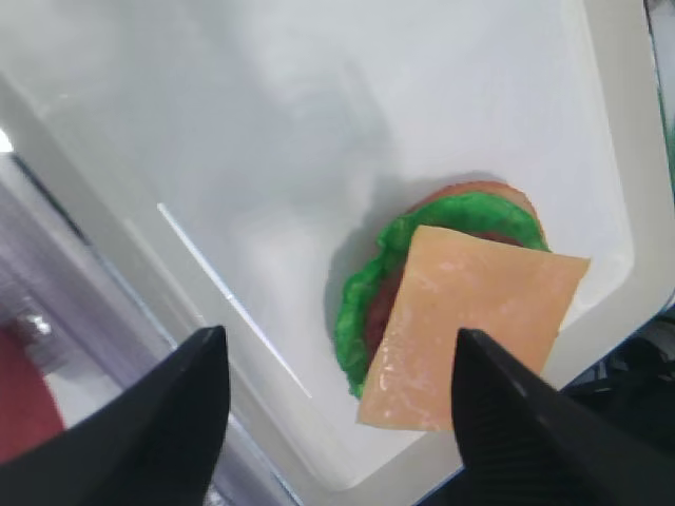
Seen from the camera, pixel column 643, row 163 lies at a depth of 27cm.
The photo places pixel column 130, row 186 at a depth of 19cm.
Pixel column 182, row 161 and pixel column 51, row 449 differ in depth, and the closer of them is pixel column 51, row 449.
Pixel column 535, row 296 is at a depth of 22cm.
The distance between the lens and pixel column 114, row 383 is 22cm.
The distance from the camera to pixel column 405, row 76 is 22cm.
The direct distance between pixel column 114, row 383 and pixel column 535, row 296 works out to 18cm.
